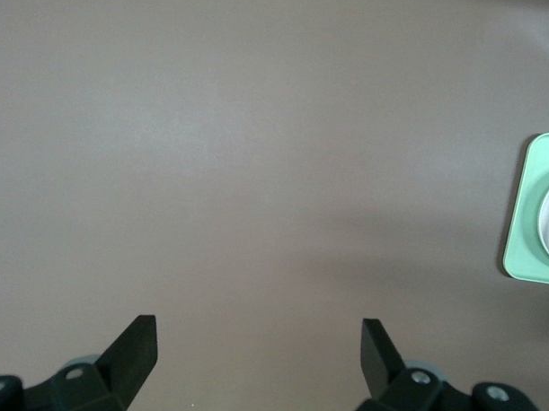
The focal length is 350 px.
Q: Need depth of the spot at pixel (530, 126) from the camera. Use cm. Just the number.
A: 60.3
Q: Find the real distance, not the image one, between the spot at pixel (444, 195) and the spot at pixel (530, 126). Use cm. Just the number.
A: 19.2
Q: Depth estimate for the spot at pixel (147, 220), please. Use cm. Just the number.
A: 64.1
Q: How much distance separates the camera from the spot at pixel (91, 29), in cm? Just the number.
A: 61.3
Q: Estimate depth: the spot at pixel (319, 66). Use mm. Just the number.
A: 606
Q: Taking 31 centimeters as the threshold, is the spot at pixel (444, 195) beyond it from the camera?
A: Yep.
